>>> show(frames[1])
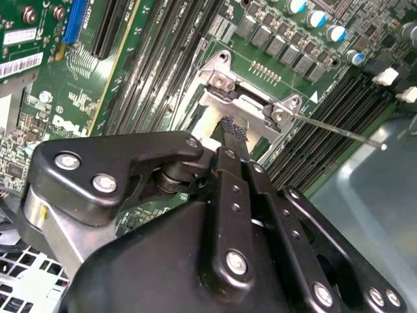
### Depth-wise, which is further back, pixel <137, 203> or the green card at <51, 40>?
The green card at <51, 40> is more distant.

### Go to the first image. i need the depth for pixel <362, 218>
Looks like 164mm.

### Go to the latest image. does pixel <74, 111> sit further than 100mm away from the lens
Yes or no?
yes

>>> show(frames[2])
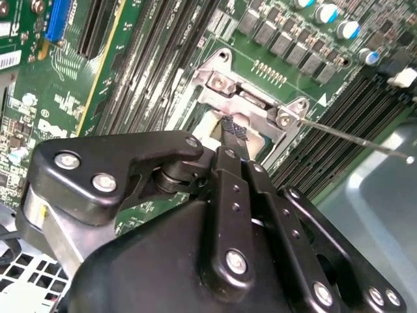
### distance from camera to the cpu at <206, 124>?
Somewhere near 158mm.

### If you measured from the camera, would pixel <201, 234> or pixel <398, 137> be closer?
That would be pixel <201, 234>.

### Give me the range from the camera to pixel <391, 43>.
I'd estimate 139mm.

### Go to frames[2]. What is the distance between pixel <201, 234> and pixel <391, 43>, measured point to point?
147mm

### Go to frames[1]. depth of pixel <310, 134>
I'd estimate 182mm.

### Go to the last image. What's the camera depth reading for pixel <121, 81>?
Approximately 150mm.

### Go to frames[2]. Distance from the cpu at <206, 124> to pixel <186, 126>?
Estimated: 15mm.

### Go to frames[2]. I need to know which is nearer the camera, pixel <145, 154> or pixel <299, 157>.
Pixel <145, 154> is closest.

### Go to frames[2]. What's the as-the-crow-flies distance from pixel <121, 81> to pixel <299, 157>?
It's about 123mm.

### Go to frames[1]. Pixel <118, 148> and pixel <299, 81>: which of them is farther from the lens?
The more distant is pixel <299, 81>.

